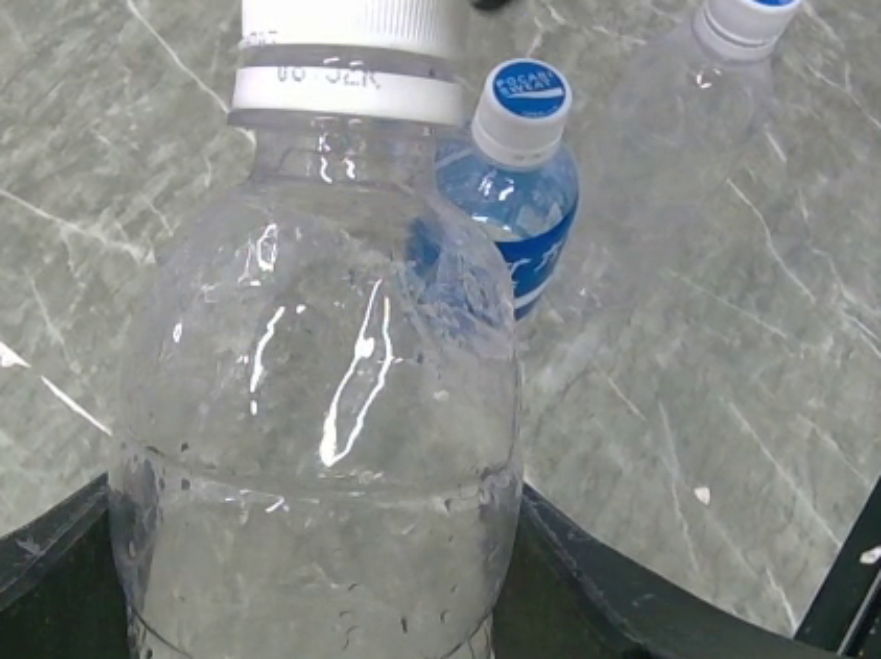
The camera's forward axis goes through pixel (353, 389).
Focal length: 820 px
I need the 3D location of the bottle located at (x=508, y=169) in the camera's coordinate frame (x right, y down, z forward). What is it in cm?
(5.4, -7.7, 28.8)

